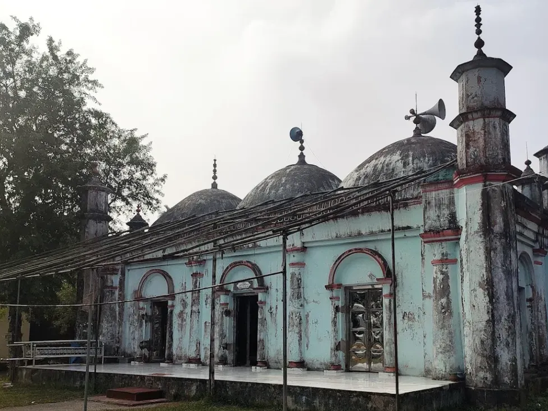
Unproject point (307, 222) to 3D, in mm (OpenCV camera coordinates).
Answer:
(516, 262, 9144)

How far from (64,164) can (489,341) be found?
13.6 metres

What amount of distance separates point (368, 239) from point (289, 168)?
227 inches

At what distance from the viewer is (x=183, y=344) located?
51.6 feet

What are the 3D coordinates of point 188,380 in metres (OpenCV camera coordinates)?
(-1.63, 3.32, 11.16)

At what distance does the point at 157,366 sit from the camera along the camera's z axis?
15098 millimetres

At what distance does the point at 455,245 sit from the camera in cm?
1064

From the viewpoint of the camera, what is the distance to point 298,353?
12839mm

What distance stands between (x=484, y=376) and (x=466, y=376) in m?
0.41

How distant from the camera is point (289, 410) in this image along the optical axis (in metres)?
9.51

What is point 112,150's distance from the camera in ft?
69.5

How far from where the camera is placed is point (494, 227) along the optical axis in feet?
31.5

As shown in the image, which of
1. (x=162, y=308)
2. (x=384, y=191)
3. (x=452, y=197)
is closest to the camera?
(x=384, y=191)

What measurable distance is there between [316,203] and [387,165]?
13.2 feet

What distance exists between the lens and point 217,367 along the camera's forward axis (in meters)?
14.3

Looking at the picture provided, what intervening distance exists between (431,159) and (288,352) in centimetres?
536

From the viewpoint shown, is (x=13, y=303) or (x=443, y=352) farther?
(x=13, y=303)

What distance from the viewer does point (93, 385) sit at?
42.4ft

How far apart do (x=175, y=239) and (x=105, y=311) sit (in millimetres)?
6990

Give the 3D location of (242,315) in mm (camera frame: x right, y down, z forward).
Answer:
(-806, 2812, 15102)

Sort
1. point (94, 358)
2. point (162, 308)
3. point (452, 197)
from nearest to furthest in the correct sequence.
point (452, 197) → point (94, 358) → point (162, 308)

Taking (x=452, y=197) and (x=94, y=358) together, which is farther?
(x=94, y=358)

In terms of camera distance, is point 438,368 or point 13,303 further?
point 13,303
